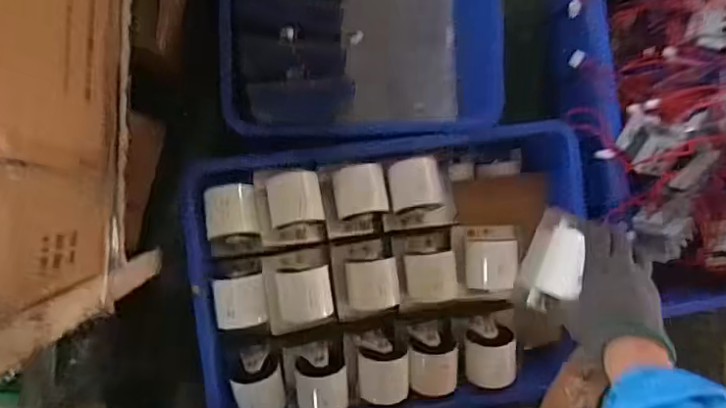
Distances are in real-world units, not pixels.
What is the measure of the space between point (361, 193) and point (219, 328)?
29.1 centimetres

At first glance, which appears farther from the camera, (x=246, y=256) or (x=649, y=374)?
(x=246, y=256)

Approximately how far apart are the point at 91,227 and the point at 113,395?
512 mm

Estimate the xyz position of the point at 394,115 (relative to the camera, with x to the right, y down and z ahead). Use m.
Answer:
(0.058, -0.161, 1.026)

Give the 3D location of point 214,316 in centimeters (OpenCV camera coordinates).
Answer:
(-22.1, 16.7, 84.2)

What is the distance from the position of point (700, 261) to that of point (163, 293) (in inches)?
36.23

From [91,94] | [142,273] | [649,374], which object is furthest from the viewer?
[142,273]

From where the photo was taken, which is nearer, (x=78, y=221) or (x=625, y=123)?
(x=78, y=221)

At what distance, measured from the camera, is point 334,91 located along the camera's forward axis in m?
0.840

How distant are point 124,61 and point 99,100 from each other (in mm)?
115

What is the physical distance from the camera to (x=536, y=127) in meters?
0.879

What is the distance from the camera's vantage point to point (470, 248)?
89.3 centimetres

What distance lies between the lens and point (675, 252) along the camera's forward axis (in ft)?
2.833

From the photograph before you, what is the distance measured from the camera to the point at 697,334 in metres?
1.187

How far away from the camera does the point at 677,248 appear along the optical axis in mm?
865

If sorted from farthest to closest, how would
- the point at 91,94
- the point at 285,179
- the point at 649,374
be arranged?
1. the point at 285,179
2. the point at 91,94
3. the point at 649,374

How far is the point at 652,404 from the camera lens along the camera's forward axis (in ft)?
1.354

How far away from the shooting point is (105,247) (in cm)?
60.1

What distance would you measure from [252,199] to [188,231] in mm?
105

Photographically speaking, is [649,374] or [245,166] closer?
[649,374]

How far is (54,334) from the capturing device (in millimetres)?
478

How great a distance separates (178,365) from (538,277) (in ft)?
2.450

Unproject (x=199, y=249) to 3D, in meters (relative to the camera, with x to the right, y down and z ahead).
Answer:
(-0.240, 0.067, 0.832)
